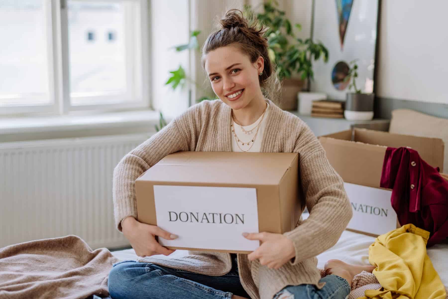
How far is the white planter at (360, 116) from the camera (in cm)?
241.4
